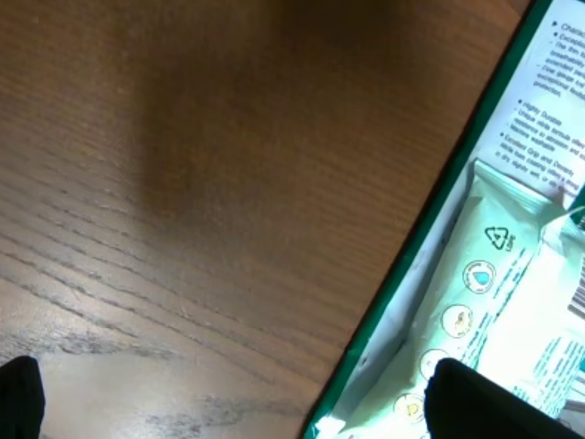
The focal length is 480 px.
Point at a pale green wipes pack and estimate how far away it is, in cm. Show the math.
Position in the image: (531, 286)
Opposite edges: (417, 311), (568, 392)
Size in pixels = √((568 − 417)² + (392 − 311)²) = 171 px
Actual size ≈ 7.0 cm
Distance = focal length × actual size ÷ size in pixels = 480 × 7.0 ÷ 171 = 19.6 cm
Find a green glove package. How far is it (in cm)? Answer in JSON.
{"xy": [584, 132], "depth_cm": 19.8}
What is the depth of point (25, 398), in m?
0.09
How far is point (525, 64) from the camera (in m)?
0.20
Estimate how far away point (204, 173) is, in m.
0.20
